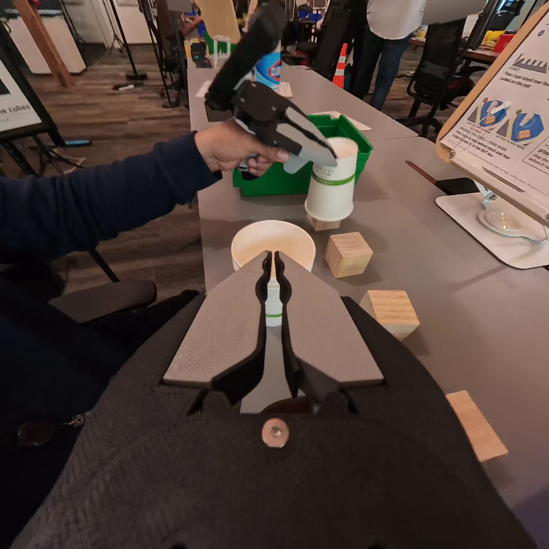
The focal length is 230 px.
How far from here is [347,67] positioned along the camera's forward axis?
3651 millimetres

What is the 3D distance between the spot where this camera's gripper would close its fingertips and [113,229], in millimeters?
350

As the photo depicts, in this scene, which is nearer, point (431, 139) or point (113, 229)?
point (113, 229)

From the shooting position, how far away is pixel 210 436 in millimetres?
49

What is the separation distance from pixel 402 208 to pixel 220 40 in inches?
70.24

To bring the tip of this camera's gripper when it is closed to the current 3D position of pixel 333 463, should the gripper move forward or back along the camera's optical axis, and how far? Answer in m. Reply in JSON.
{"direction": "back", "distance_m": 0.107}

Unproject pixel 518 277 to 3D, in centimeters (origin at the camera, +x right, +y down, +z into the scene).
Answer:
(41.3, 0.6, 39.1)

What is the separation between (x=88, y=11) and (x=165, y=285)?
23.276 ft

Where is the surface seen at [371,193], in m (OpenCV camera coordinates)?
(0.232, -0.195, 0.551)

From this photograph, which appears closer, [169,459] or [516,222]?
[169,459]

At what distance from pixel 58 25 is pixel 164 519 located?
6519mm

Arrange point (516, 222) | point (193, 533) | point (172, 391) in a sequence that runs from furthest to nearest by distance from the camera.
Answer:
point (516, 222) → point (172, 391) → point (193, 533)

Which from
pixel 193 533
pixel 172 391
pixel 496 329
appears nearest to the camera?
pixel 193 533

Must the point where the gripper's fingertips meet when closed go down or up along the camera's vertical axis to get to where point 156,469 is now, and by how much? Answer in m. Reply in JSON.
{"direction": "down", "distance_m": 0.052}

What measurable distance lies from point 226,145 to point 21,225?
302mm

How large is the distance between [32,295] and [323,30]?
5.370 meters

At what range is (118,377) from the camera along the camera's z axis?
65 mm

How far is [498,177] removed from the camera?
37.7 centimetres

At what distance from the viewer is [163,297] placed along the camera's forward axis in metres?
1.257

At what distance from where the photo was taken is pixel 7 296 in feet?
0.919

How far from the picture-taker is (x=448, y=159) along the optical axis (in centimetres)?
44.9

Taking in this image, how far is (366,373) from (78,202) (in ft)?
1.439

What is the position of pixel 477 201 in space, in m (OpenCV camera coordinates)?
(0.469, -0.168, 0.531)

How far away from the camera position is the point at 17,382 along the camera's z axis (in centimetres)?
24.7

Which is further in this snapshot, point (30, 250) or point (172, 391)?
point (30, 250)

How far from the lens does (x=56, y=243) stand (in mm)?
352

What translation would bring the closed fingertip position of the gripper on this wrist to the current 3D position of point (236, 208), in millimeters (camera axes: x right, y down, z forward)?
(-83, -129, 349)
